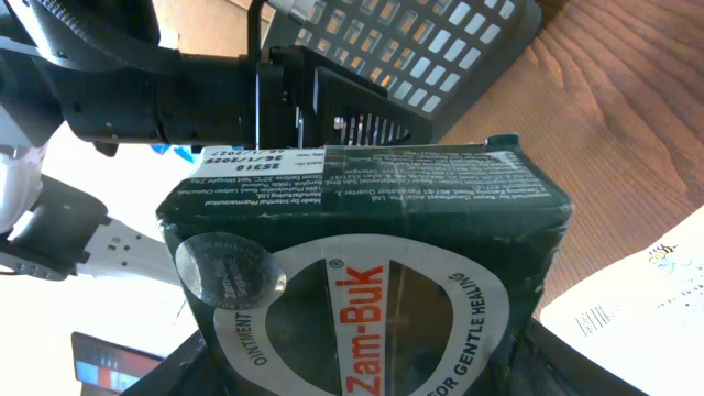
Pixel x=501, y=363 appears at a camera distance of 3.0 inches.
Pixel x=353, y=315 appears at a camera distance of 2.7 inches.
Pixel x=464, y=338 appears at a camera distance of 2.8 inches.
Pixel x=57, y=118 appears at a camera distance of 8.2 inches.
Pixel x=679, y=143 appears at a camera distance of 9.0 inches.
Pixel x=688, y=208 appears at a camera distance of 8.3 inches.
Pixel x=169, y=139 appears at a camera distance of 8.4 inches.
